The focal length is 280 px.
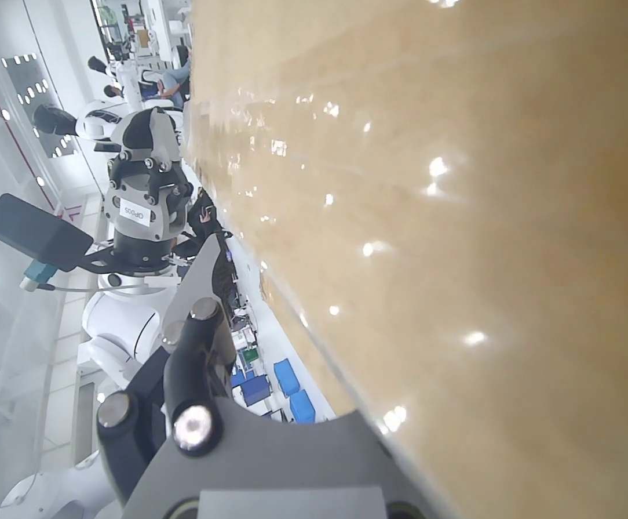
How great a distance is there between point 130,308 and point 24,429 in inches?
260.30

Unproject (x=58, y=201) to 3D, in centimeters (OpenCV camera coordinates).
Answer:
(-593.5, -131.9, 592.9)

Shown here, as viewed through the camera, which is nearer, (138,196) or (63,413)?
(138,196)

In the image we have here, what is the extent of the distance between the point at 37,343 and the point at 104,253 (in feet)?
23.551

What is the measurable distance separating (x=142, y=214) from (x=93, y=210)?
315.68 inches

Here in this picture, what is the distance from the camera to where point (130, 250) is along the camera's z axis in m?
0.268

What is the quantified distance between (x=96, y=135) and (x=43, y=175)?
6245 millimetres

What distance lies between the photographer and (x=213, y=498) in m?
0.049

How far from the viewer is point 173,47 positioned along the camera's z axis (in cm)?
146.3

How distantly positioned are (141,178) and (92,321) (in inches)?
6.86

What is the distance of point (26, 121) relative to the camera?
4885mm

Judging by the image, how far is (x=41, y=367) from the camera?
4947mm

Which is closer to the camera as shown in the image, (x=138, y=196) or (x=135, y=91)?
(x=138, y=196)

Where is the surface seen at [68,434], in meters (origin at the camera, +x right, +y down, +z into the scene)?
(-4.343, 3.102, 4.645)

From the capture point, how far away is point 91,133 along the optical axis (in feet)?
5.030

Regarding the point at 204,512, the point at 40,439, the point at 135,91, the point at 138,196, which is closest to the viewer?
the point at 204,512

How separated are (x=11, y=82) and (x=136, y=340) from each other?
779.3cm

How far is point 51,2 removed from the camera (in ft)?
13.049

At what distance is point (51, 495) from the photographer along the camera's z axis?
16.17 inches

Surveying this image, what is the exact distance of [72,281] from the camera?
5.832m

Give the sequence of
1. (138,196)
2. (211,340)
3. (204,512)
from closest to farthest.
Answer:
(204,512), (211,340), (138,196)

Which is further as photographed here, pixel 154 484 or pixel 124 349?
pixel 124 349

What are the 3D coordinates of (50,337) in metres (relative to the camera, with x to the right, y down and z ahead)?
(-5.399, 1.622, 5.368)
